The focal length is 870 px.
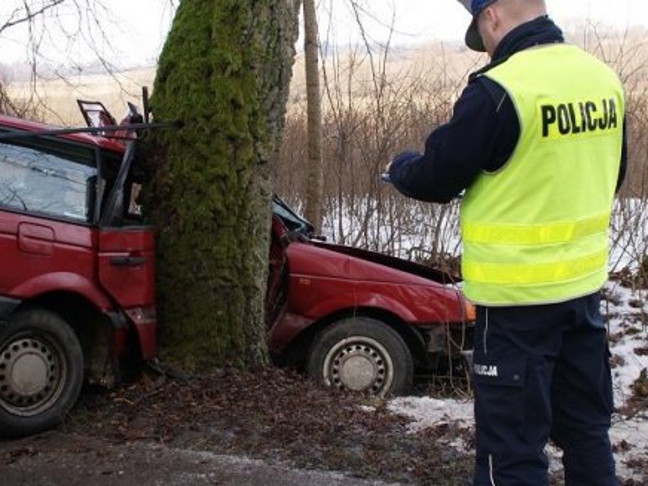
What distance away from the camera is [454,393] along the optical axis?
6419mm

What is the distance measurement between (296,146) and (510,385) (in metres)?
11.0

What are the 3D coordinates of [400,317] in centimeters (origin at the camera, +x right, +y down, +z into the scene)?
(54, 53, 620)

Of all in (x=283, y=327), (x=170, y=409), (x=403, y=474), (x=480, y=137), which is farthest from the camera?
(x=283, y=327)

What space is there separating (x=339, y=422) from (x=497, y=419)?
200 cm

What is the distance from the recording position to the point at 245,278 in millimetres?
5200

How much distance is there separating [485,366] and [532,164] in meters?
0.62

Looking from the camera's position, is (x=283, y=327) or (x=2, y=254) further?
(x=283, y=327)

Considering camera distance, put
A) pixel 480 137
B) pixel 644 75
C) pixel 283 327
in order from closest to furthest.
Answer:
pixel 480 137 < pixel 283 327 < pixel 644 75

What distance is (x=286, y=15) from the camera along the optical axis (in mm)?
5175

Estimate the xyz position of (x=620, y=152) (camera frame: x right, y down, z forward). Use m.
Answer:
(0.97, -0.30, 2.88)

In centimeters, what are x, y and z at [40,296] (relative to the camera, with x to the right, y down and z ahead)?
(-145, 27, 442)

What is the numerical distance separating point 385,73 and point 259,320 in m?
5.58

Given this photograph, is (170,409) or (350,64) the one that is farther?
(350,64)

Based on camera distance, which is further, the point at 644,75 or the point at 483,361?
the point at 644,75

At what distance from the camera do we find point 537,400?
2.61 metres

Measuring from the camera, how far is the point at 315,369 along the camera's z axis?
19.9 ft

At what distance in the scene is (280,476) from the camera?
152 inches

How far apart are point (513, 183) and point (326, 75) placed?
330 inches

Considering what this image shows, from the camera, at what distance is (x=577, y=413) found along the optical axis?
2.82 meters

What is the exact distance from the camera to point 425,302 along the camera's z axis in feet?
20.5

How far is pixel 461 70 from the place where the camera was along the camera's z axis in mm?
10659

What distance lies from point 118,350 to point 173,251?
0.66 m
